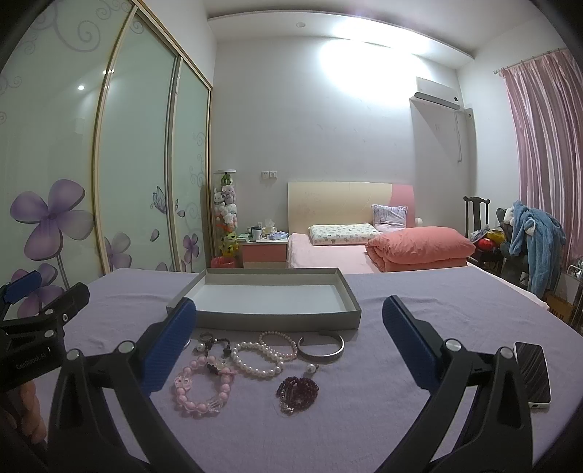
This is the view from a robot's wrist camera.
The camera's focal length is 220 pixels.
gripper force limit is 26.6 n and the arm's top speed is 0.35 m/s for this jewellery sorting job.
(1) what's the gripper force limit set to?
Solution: the gripper force limit is 26.6 n.
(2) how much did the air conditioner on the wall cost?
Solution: i can't tell what it cost from the photo.
(3) Range to the air conditioner @ (x=437, y=91)? Use m.
Solution: 1.96
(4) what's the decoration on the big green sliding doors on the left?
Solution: purple flowers, butterflies and swirls
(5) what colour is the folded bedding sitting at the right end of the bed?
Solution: it's a salmon pink-orange colour.
